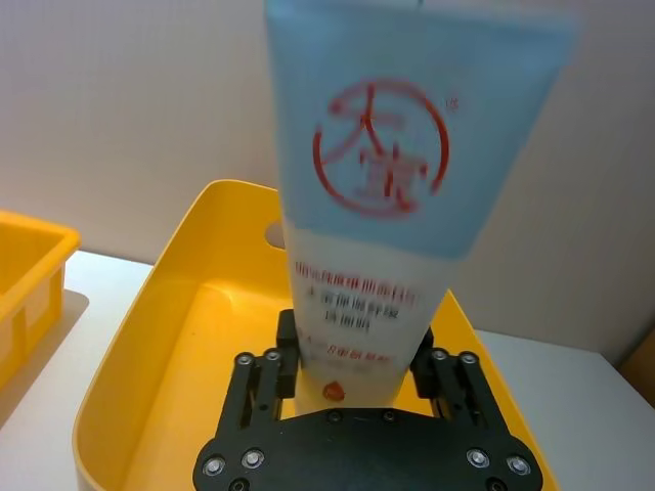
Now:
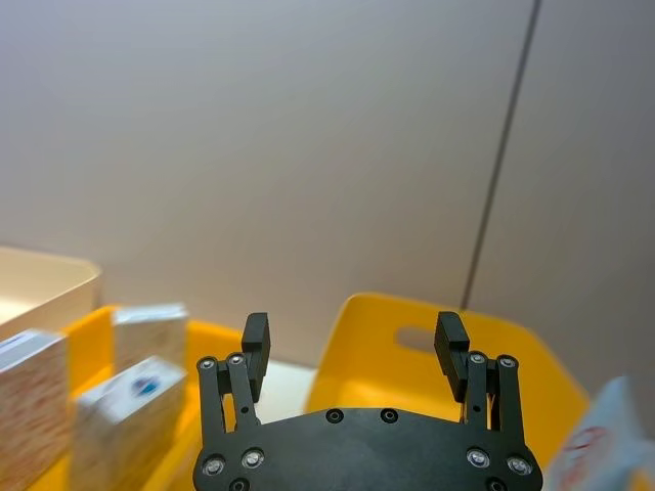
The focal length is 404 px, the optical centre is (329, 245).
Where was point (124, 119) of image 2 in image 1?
out of view
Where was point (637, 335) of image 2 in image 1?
[508, 240]
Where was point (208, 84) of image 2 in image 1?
out of view
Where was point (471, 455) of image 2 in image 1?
on the gripper
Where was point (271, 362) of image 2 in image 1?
[109, 258]
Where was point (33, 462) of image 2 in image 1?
out of view
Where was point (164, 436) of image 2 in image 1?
out of view
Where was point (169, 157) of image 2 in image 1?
out of view
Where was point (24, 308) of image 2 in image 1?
out of view
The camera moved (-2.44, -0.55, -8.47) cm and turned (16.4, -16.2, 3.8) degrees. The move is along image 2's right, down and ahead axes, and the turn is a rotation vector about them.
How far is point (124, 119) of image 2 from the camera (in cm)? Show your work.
Same point in image 1: out of view, so can't triangulate
Estimated depth ≈ 47.3 cm
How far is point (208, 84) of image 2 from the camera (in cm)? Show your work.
Same point in image 1: out of view, so can't triangulate
Estimated depth ≈ 45.1 cm
